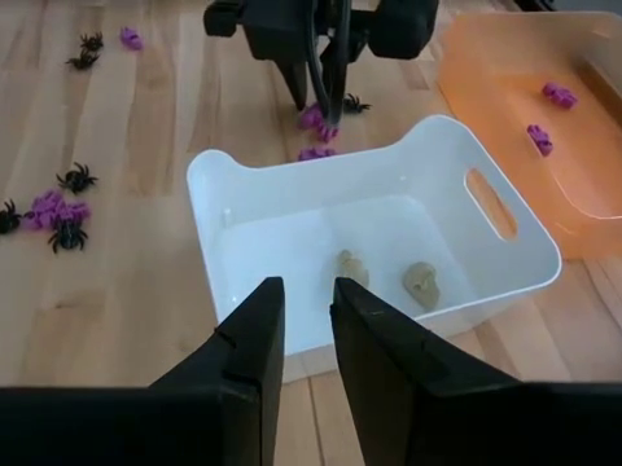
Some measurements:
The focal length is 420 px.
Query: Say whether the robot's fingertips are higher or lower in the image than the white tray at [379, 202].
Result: Lower
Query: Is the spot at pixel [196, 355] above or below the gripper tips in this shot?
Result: Below
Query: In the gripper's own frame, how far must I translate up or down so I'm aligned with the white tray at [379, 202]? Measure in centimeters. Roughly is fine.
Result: 4 centimeters down
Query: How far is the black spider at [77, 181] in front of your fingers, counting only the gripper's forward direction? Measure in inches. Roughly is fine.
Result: Around 9 inches
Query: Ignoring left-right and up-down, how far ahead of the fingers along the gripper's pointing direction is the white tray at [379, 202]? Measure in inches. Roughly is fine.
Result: Around 9 inches
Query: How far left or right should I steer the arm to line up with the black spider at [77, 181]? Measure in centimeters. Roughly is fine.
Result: 17 centimeters left
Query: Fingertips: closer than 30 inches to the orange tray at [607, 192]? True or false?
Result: True
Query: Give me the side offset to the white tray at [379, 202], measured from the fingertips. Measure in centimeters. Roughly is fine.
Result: 7 centimeters right
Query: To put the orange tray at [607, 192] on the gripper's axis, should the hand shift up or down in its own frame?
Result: Down
